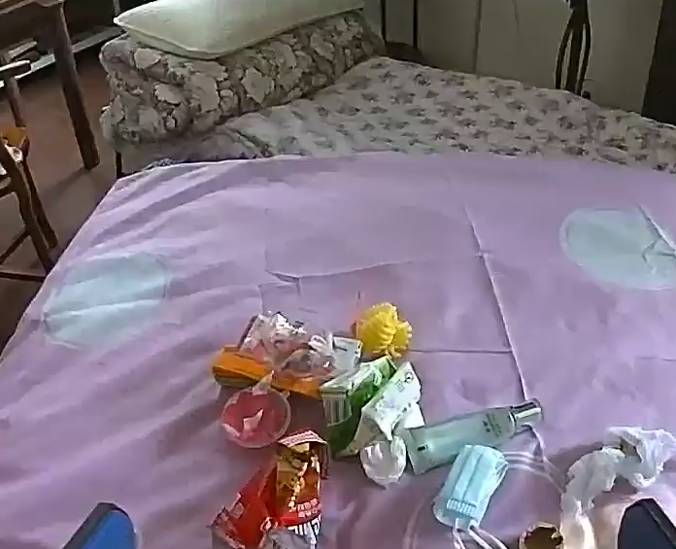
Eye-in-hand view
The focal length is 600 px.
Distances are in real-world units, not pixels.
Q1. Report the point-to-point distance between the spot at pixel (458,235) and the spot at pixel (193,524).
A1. Around 434 mm, point to point.

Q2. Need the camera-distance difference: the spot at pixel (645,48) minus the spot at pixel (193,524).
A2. By about 1076 mm.

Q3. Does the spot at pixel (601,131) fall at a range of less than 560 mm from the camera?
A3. no

